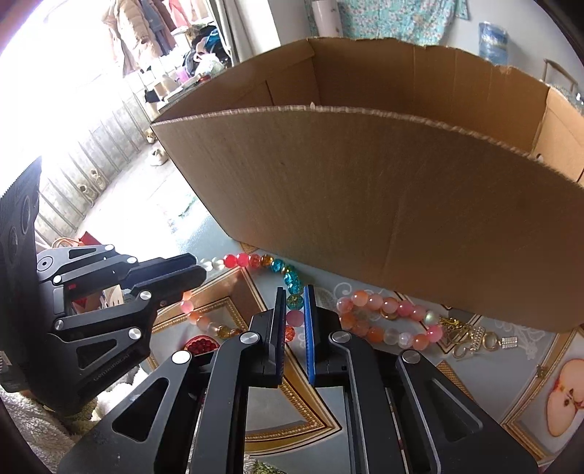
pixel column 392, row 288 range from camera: 13.6 cm
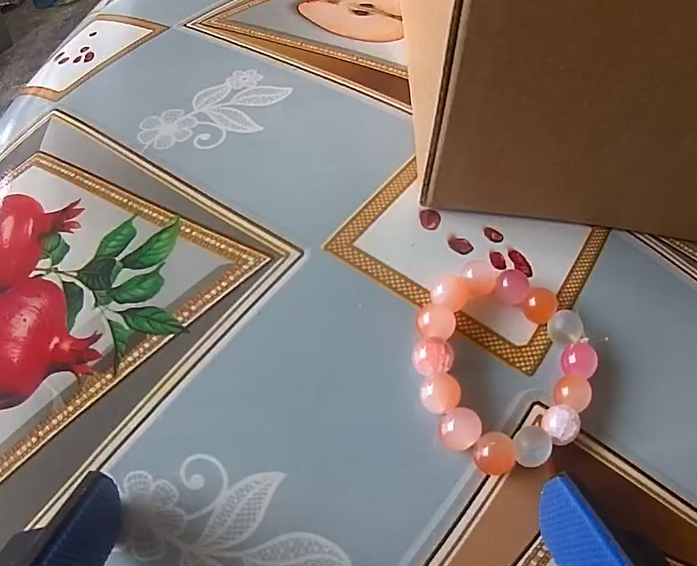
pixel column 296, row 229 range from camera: 15.1 cm
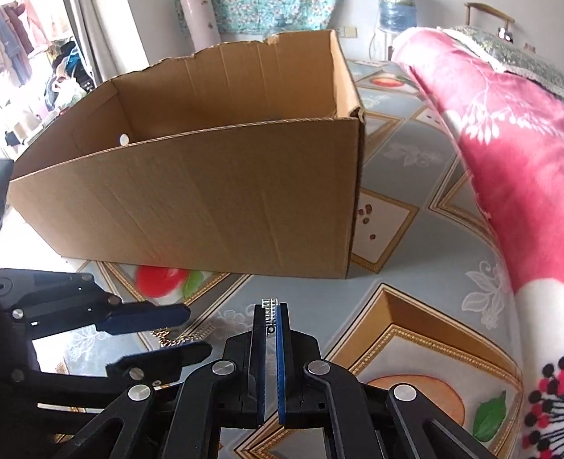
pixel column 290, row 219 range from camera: 13.2 cm
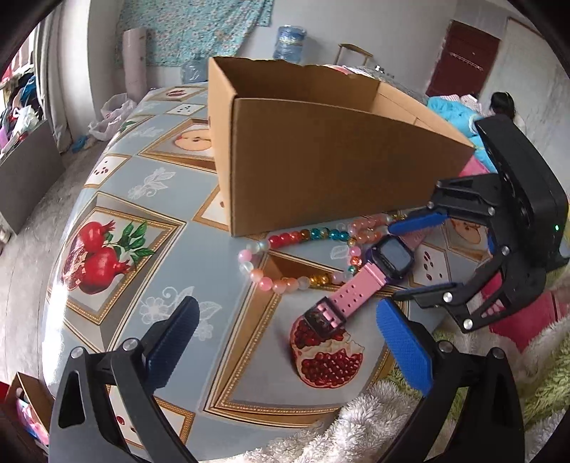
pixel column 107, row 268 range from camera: 14.0 cm
